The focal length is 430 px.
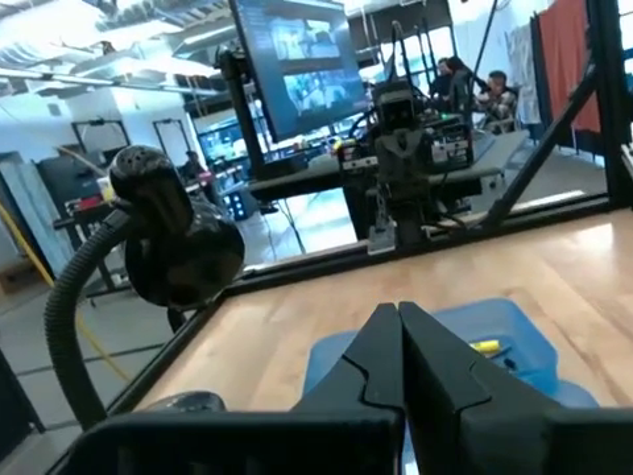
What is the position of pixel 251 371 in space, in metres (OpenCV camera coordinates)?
(-0.080, 0.166, 0.535)

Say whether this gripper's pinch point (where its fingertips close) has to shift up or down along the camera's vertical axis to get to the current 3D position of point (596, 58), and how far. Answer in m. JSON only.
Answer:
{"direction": "up", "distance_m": 0.295}

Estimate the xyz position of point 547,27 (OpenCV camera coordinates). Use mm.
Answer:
(2015, -1834, 3554)

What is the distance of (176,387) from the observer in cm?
55.0

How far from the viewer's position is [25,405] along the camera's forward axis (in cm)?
233.2

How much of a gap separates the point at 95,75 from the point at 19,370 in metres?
3.190

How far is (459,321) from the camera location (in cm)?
42.8

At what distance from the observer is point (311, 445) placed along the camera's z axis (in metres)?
0.036

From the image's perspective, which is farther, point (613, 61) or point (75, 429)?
point (75, 429)

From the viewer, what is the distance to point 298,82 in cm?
129.9

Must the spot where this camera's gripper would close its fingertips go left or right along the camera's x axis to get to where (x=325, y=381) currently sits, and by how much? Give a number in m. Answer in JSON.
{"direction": "left", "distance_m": 0.018}

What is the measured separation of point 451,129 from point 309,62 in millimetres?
890

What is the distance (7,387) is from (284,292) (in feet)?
7.256

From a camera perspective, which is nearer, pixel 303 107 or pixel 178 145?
pixel 303 107

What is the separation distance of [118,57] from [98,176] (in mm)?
1376

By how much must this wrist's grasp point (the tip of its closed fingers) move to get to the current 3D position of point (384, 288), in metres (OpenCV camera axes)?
(0.087, 0.058, 0.547)

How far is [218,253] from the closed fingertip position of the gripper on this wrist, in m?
0.387

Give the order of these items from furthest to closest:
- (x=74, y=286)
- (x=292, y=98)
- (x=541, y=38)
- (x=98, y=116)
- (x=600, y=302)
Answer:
(x=98, y=116)
(x=541, y=38)
(x=292, y=98)
(x=600, y=302)
(x=74, y=286)

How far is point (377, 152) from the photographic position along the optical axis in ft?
1.866

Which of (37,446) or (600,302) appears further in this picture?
(37,446)

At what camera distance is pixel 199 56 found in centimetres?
488.8

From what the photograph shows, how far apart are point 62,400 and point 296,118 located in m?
2.258

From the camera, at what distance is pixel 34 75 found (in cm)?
457.8

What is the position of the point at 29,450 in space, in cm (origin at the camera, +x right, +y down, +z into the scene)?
(-135.7, 101.4, 212.1)

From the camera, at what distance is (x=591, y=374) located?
1.133 feet

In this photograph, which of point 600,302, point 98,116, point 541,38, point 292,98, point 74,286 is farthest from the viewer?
point 98,116

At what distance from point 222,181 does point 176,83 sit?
1196 mm
